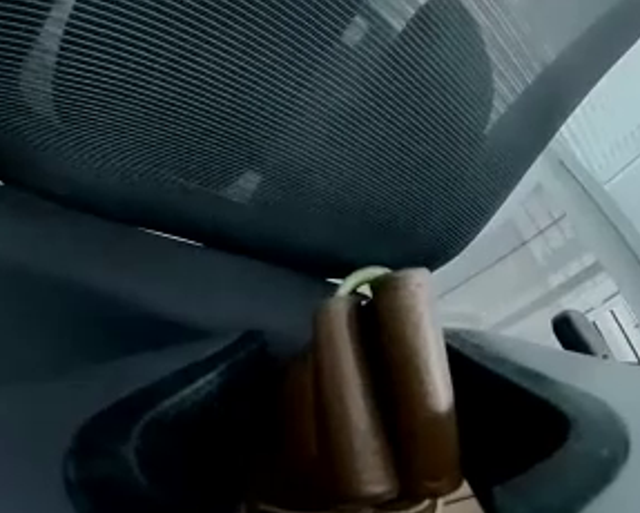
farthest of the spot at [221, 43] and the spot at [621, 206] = spot at [621, 206]
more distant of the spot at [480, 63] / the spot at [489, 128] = spot at [489, 128]
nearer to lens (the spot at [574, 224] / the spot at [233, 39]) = spot at [233, 39]
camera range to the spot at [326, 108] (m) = 0.208
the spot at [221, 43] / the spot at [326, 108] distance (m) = 0.079
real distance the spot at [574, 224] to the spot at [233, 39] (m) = 0.558
